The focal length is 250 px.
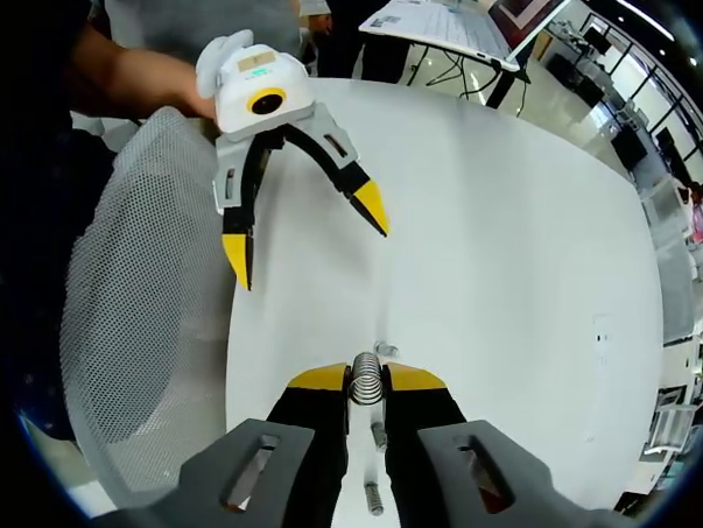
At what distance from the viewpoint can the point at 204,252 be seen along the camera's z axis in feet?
0.86

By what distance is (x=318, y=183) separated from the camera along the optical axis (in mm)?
313

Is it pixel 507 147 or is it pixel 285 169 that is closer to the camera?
pixel 285 169

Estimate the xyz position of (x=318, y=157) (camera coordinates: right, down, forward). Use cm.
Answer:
(-3.0, -9.5, 20.6)

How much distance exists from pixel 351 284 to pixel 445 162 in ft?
0.78

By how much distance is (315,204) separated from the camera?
11.94 inches

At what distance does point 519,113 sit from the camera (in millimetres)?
1573

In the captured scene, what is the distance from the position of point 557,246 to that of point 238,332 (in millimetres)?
488

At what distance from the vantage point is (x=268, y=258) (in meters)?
0.28

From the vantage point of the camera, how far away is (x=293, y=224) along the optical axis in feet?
0.96

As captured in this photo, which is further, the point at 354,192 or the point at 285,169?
the point at 285,169

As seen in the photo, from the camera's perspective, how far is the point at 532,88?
1.87 meters

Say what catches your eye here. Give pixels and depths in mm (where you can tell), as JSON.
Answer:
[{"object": "mesh chair", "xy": [150, 333]}, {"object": "spring", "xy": [367, 379], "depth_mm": 108}, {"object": "bare pin", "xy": [385, 350], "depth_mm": 204}, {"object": "tabletop", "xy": [500, 275], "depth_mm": 287}]

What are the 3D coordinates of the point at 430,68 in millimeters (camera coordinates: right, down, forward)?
(673, -1686, 1555)

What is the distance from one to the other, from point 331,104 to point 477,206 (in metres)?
0.30

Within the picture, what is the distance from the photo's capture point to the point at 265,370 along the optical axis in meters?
0.24

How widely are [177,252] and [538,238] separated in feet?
1.63

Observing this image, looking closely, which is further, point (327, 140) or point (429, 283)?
point (429, 283)
